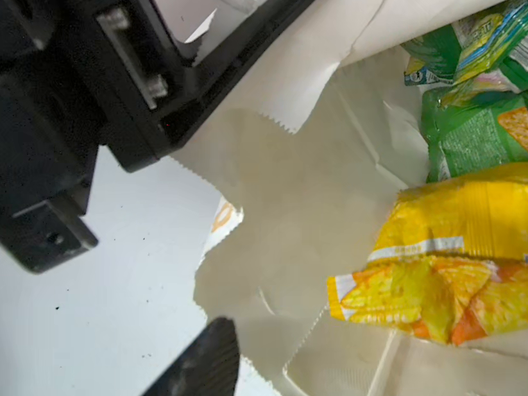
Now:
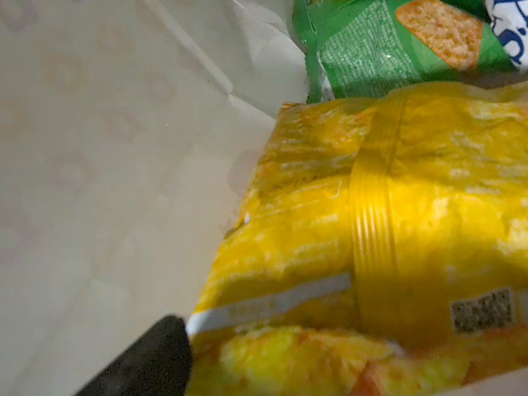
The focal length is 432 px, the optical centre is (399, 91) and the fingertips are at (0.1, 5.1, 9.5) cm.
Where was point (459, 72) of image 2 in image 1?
out of view
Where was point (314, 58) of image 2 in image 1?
[435, 146]
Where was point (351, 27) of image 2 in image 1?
[465, 126]
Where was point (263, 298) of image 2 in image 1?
[413, 245]
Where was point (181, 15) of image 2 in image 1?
[355, 108]
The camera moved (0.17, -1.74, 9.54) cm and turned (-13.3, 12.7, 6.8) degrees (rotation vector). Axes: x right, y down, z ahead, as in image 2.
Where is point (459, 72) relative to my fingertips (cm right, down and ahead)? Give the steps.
In image 1: out of view, so can't triangulate
Depth by eye ~ 20.0 cm
Right of the camera = (x - centre x) * depth / focal length = (459 - 399) * 20.0 / 432 = 2.8 cm
Down from the camera = (y - centre y) * depth / focal length = (72 - 91) * 20.0 / 432 = -0.9 cm
Offset = (right, down, depth) - fingertips = (2.8, -0.9, 20.0) - (0.1, 5.1, 9.5) = (2.7, -6.0, 10.5) cm
Is that point where the fingertips would close? no
